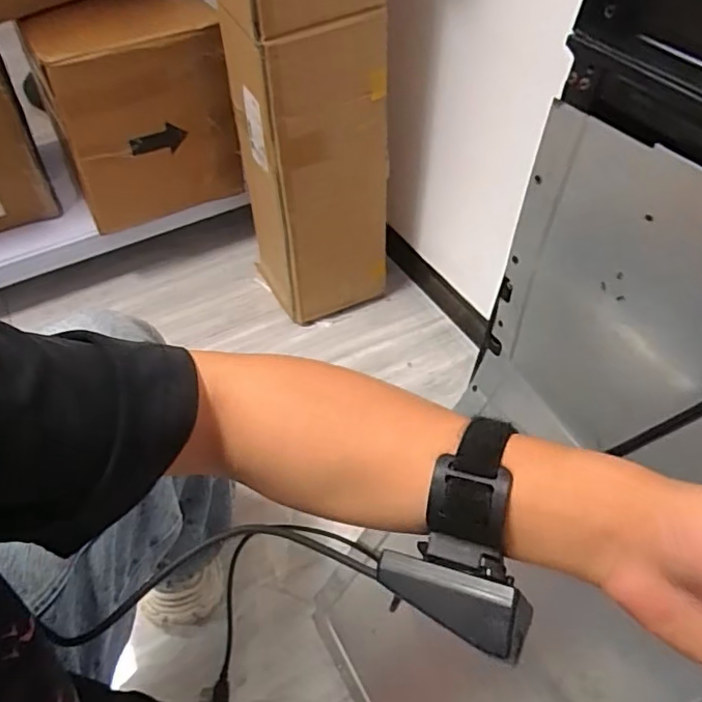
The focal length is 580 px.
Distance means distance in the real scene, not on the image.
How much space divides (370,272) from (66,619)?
80.0 cm

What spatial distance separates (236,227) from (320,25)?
60.6 centimetres

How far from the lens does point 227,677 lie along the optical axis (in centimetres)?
76.9

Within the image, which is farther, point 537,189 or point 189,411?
point 537,189

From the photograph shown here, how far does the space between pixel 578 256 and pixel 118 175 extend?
2.562 feet

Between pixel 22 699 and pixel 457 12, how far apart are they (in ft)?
3.480

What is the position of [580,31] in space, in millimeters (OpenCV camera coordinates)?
(129, -181, 334)

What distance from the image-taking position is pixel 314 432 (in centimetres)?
30.4

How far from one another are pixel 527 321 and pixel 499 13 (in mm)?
567

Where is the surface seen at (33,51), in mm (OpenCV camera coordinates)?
(-485, -458, 843)

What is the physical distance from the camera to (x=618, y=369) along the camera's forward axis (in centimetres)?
74.3

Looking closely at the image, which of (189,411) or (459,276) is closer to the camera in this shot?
(189,411)

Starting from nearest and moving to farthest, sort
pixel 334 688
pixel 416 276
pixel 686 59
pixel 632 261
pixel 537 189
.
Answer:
pixel 686 59
pixel 537 189
pixel 632 261
pixel 334 688
pixel 416 276

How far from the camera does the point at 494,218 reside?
3.663ft

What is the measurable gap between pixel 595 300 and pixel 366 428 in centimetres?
50.1

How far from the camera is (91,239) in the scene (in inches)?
43.13

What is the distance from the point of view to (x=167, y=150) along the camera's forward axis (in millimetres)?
1029

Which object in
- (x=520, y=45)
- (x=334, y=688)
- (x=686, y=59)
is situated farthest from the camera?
(x=520, y=45)

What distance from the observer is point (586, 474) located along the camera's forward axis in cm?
26.2

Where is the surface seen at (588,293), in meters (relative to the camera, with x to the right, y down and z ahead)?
(0.276, -0.068, 0.705)

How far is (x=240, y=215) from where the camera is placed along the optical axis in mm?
1280

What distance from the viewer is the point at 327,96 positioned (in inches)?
32.62

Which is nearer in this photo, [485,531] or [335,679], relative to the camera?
[485,531]
